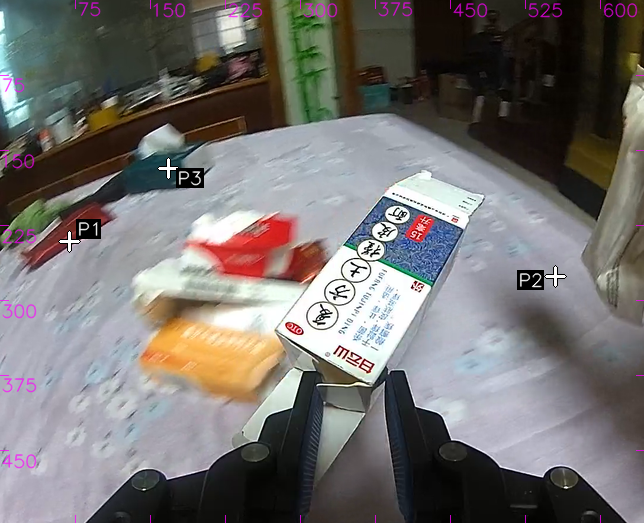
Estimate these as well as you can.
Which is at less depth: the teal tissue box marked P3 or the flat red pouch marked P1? The flat red pouch
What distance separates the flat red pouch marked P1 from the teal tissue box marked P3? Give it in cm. 19.7 centimeters
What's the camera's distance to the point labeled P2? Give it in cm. 26.9 centimeters
